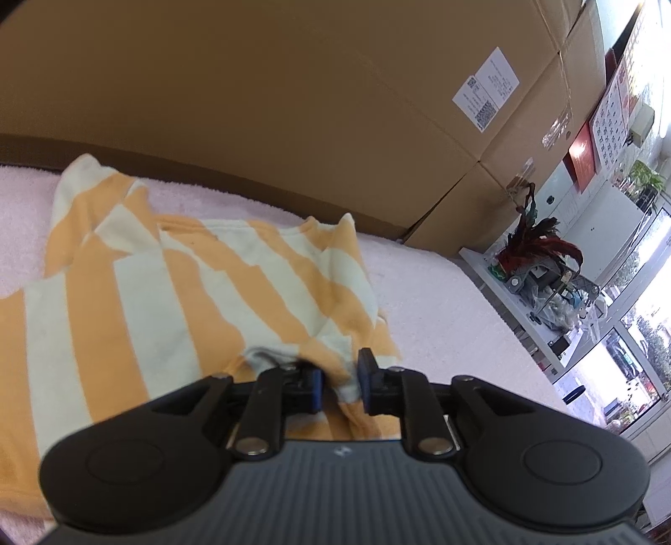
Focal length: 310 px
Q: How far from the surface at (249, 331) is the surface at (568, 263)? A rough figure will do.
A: 0.53 m
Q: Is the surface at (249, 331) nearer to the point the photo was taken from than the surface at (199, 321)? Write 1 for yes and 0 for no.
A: 0
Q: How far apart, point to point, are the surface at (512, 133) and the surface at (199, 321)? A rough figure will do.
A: 0.44 m
